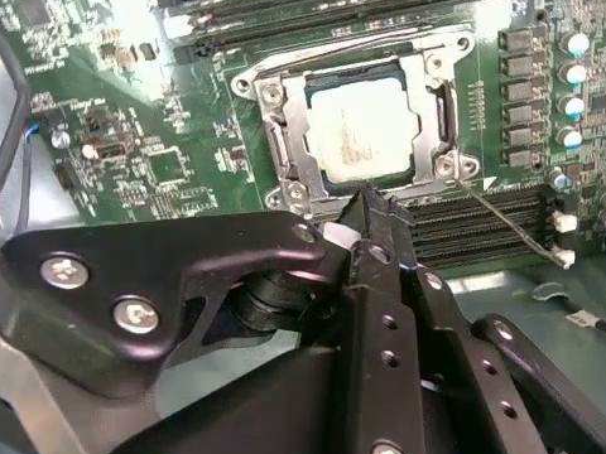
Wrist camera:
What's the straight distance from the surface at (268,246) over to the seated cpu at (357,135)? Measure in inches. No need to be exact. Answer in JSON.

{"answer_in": 5}

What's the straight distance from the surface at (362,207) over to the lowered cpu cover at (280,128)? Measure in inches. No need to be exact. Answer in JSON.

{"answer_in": 3}

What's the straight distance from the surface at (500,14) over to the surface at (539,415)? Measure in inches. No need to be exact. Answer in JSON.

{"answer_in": 6}

